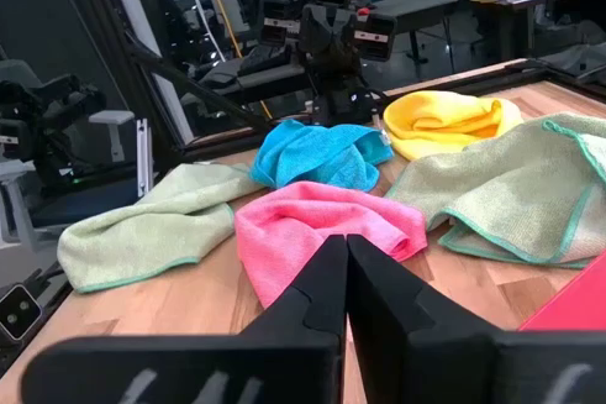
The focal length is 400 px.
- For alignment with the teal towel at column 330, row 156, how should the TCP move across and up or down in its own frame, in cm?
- To line the gripper up with the teal towel at column 330, row 156 in its own frame, it should move 1.5cm to the right and 9.7cm down.
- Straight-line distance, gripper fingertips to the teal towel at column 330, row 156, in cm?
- 42.7cm in a straight line.
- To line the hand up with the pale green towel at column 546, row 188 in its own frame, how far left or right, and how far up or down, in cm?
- The gripper should go 21.1cm to the right and 8.0cm down.
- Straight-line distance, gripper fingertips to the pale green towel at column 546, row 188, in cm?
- 34.0cm in a straight line.
